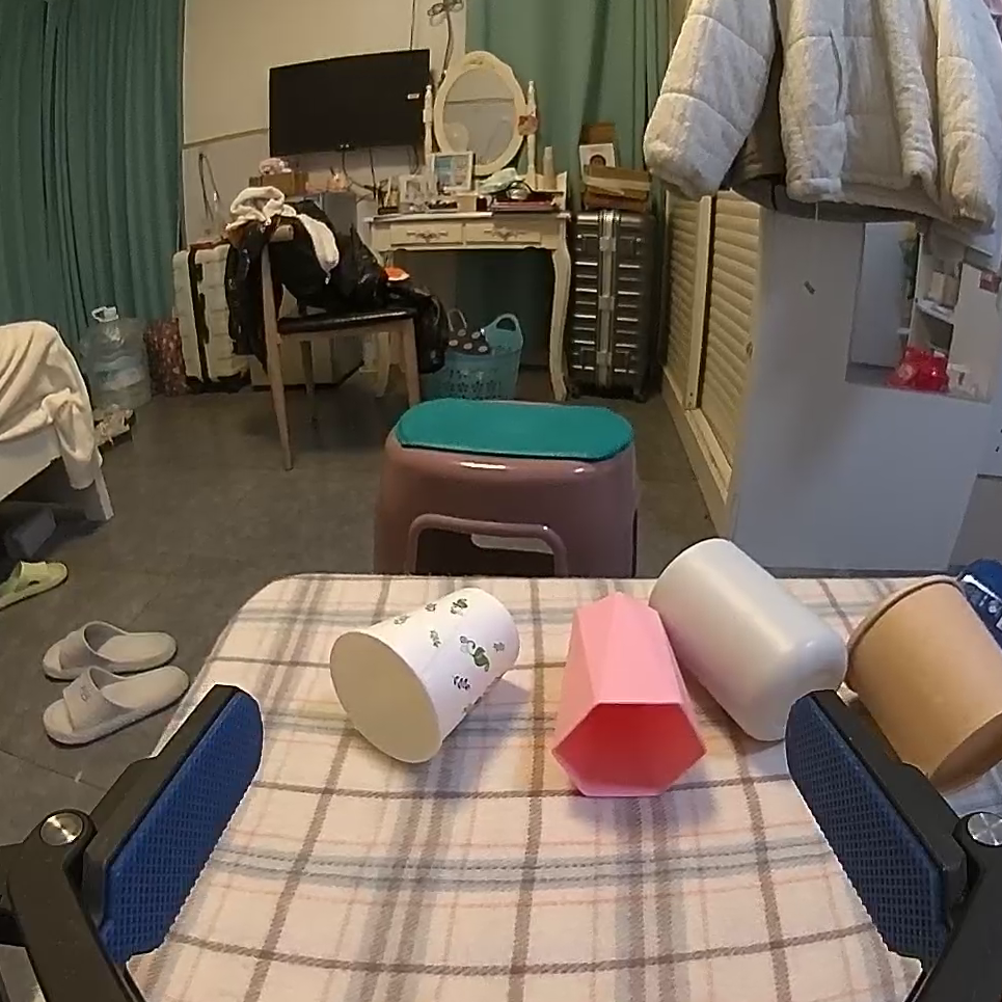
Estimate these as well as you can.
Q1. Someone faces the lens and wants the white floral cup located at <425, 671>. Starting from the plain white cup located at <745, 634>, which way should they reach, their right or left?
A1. Right.

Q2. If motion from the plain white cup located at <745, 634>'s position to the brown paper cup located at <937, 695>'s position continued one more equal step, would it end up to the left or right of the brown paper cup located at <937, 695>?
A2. Right.

